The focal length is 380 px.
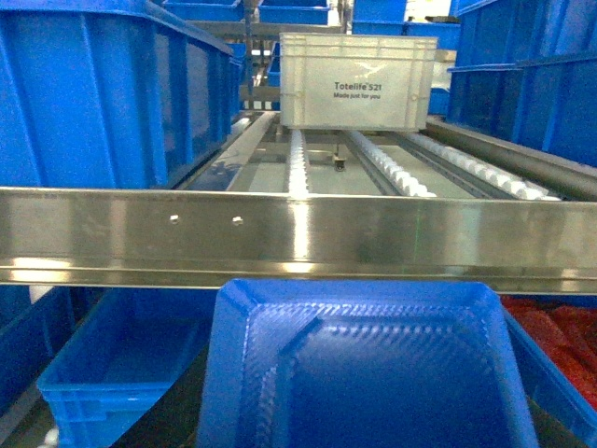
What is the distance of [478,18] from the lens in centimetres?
101.5

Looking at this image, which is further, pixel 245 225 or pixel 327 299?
pixel 245 225

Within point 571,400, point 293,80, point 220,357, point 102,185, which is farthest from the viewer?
point 293,80

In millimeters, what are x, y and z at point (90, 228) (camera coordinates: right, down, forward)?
(-194, -5, 334)

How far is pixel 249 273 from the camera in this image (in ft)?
1.179

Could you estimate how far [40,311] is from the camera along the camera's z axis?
0.839 meters

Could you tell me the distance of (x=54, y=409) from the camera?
613 millimetres

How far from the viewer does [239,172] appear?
417mm

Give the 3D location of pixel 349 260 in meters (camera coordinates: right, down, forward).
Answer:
(0.040, 0.026, 0.360)

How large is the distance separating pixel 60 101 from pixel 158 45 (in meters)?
0.100

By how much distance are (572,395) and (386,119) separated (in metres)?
0.712

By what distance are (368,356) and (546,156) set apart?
642mm

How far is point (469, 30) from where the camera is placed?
1069mm

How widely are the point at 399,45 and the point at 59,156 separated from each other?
32.25 inches

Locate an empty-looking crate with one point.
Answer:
(113, 386)

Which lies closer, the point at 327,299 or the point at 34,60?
the point at 327,299

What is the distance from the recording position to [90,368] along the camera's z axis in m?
0.769

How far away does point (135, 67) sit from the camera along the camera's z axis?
0.311 meters
